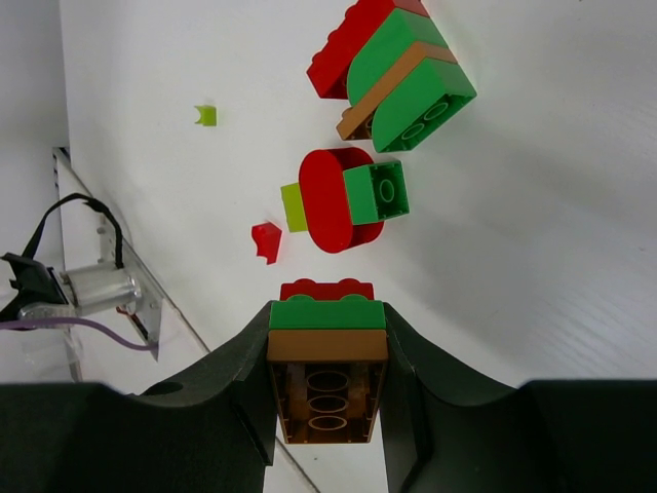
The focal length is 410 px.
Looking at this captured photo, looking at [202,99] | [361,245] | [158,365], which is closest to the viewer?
[361,245]

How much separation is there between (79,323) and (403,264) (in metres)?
0.479

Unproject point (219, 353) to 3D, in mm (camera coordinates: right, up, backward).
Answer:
(-27, -24, -95)

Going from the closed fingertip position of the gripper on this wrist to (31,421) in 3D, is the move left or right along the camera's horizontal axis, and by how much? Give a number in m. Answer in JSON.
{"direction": "left", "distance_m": 0.021}

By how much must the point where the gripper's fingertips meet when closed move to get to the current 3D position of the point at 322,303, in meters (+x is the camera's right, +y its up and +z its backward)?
(-0.001, 0.006, 0.031)

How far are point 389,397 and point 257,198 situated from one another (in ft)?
0.861

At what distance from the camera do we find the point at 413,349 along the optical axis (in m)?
0.097

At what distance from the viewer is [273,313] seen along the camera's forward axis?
116 mm

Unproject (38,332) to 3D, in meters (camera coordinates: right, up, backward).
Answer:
(-0.672, -0.182, -0.903)

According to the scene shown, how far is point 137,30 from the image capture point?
16.61 inches

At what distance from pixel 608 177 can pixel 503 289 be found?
0.072 meters

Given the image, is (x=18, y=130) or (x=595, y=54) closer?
(x=595, y=54)

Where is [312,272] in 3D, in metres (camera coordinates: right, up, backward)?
(-0.018, -0.016, -0.314)

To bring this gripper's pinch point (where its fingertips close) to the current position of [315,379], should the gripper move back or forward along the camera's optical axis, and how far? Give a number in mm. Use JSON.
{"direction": "back", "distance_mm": 28}

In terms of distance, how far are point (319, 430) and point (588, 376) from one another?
0.448 feet

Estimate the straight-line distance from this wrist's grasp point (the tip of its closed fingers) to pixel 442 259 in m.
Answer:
0.106

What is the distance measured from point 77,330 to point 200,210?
2.328ft

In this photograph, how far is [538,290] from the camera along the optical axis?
0.653 ft

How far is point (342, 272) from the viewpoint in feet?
0.954

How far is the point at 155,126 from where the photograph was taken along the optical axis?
441mm

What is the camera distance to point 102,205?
56.7cm

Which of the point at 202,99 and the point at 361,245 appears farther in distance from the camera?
the point at 202,99

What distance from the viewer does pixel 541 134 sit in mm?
183

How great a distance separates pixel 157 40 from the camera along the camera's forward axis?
39.8cm

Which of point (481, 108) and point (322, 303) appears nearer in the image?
point (322, 303)

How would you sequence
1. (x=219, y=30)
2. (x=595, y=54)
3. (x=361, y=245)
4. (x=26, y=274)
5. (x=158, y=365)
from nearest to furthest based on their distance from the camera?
(x=595, y=54) < (x=361, y=245) < (x=219, y=30) < (x=26, y=274) < (x=158, y=365)

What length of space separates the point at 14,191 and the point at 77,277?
13.96 inches
